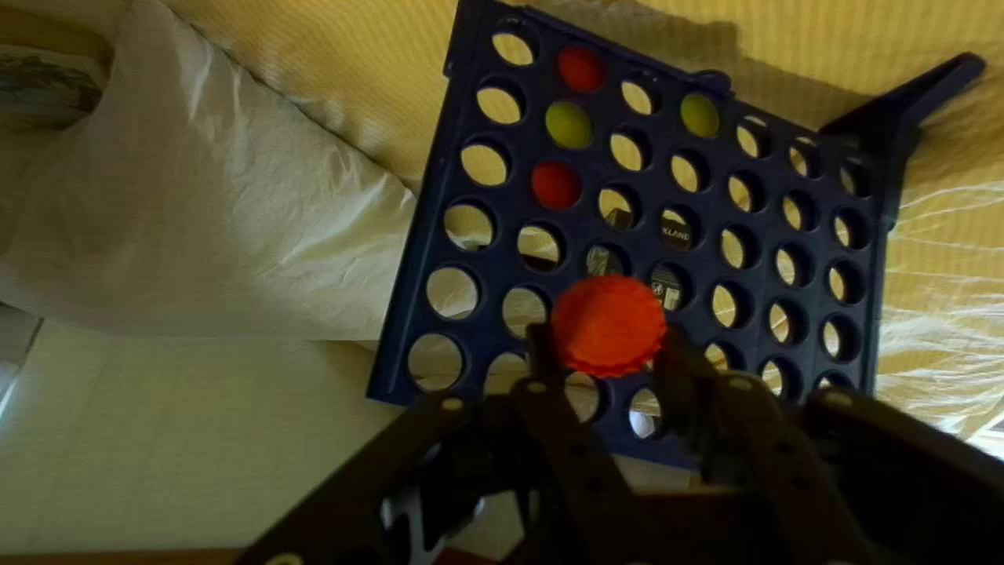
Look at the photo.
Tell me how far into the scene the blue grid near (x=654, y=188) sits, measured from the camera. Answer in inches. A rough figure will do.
Around 10 inches.
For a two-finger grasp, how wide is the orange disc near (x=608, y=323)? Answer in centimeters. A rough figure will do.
Close to 3 centimeters.
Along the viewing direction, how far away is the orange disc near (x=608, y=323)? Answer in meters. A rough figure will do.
Roughly 0.16 meters from the viewpoint.
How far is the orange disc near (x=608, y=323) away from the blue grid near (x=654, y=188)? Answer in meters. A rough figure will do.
Roughly 0.13 meters in a straight line.
